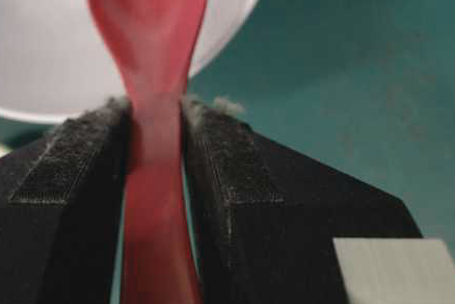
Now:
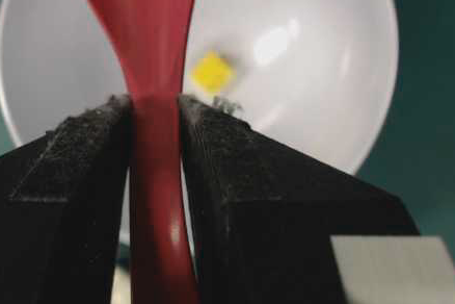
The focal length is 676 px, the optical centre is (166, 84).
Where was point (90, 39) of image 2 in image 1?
out of view
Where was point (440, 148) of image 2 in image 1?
out of view
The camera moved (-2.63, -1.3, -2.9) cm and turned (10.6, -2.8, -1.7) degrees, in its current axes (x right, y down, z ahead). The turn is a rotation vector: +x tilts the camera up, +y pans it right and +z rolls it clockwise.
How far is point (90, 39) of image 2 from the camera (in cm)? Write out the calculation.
In image 1: out of view, so can't triangulate
Depth by eye ≈ 30.2 cm
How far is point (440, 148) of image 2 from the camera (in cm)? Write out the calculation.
In image 1: out of view, so can't triangulate
Depth by eye ≈ 28.9 cm
